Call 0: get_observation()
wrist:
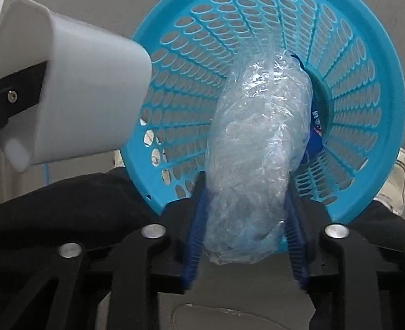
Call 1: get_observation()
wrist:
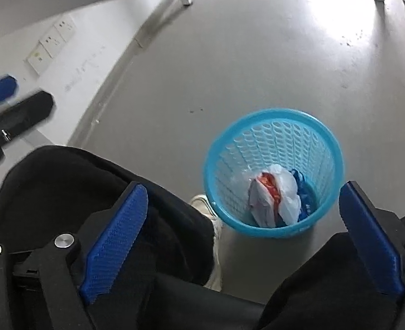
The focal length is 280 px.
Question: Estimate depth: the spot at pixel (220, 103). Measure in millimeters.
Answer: 961 millimeters.

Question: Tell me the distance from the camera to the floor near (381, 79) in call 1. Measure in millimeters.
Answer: Around 777 millimeters.

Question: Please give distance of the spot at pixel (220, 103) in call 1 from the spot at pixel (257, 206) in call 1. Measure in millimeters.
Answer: Around 489 millimeters.

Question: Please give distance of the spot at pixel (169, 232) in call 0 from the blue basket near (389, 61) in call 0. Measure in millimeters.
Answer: Close to 207 millimeters.

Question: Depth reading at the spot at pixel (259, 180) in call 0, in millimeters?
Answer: 108 millimeters, roughly.

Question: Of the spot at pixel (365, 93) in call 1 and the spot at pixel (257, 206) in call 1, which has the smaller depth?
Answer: the spot at pixel (257, 206) in call 1

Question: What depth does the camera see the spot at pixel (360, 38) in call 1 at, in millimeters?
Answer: About 884 millimeters.

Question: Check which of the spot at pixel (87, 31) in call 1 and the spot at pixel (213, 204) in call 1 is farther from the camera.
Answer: Farther: the spot at pixel (87, 31) in call 1

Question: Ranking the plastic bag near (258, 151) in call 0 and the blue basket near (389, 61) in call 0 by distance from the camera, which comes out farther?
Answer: The blue basket is the more distant one.

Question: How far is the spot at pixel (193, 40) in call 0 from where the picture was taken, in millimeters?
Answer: 301 millimeters or so.

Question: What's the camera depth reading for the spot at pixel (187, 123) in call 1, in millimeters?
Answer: About 972 millimeters from the camera.

